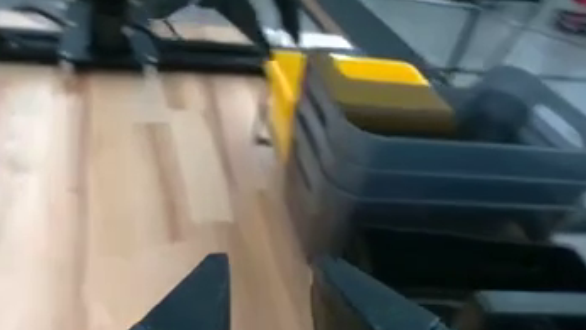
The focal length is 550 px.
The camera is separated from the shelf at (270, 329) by 41.0 centimetres.
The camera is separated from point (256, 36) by 46.8 centimetres.
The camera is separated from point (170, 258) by 44.7 centimetres.
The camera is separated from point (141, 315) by 39.0 centimetres.
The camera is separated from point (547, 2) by 452.3 centimetres.
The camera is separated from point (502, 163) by 36.5 centimetres.
